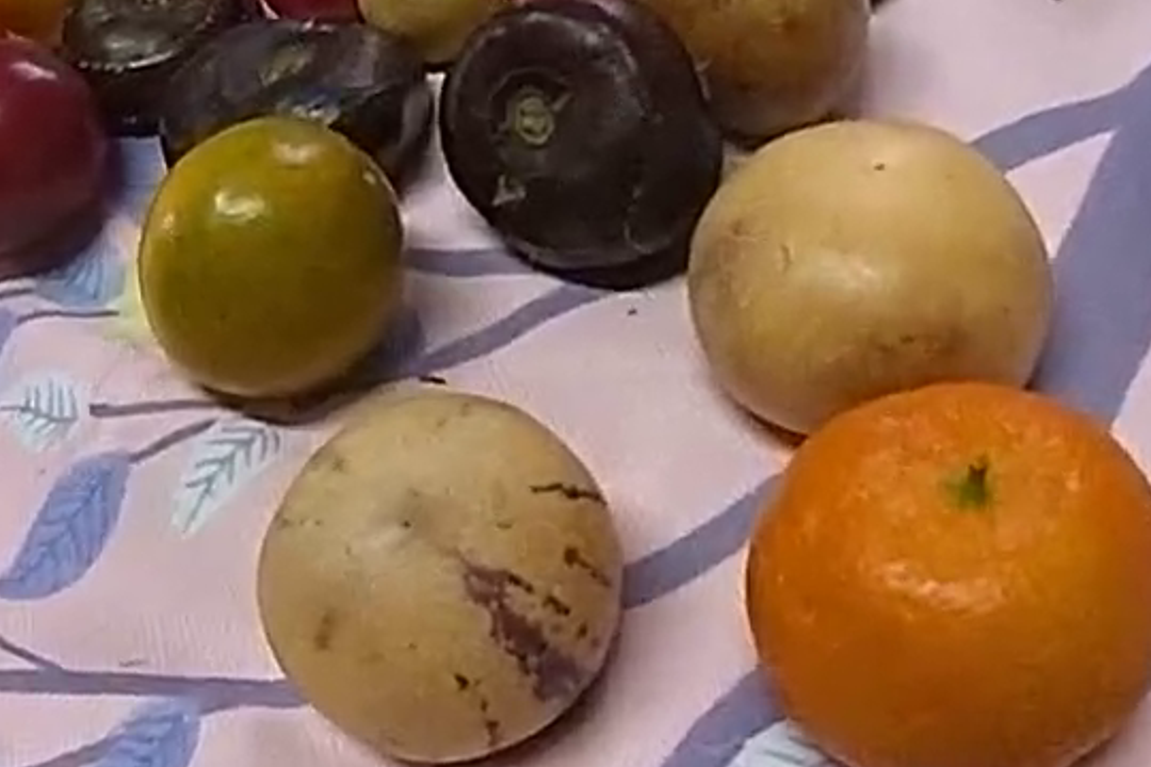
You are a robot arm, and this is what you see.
Prompt: How wide is the tan round fruit @ (440, 574) from the gripper's point of view in centimeters?
Response: ~3.8 cm.

